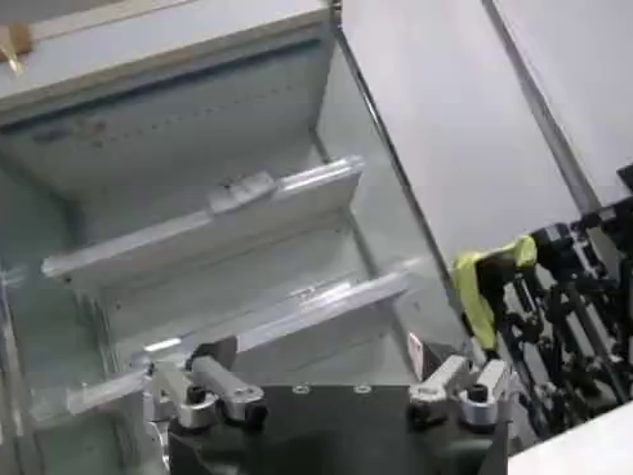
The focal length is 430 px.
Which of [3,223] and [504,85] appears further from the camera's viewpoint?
[504,85]

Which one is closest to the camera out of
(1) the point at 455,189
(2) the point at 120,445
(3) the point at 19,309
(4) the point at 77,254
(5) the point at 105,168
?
(3) the point at 19,309

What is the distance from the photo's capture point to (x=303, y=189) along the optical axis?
45.76 inches

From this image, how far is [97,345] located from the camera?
128.3 centimetres

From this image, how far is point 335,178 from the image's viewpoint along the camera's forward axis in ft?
3.914

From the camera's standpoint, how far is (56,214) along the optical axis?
1.311 m

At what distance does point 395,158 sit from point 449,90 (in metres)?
1.074

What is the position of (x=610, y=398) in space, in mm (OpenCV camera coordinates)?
(824, 450, 1215)

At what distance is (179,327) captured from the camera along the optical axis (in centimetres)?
136.1

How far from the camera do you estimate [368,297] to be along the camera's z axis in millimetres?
1068

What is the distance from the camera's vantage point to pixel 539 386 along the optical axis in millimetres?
1140

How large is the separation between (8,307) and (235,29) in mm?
796

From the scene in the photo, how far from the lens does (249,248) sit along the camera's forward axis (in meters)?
1.455

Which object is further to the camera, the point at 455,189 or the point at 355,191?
the point at 455,189

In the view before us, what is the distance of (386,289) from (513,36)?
154.6cm

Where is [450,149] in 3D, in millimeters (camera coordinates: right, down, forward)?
(574, -379, 1856)

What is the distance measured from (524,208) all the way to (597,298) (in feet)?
1.850

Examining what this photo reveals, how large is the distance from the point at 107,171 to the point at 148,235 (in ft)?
1.483

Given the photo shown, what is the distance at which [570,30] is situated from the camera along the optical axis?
6.883ft

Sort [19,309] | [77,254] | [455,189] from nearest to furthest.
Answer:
[19,309]
[77,254]
[455,189]

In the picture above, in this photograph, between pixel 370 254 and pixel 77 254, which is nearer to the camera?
pixel 77 254

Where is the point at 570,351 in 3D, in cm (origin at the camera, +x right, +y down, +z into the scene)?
(72.5, 32.6, 123.6)

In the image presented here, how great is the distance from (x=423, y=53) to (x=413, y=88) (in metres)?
0.192
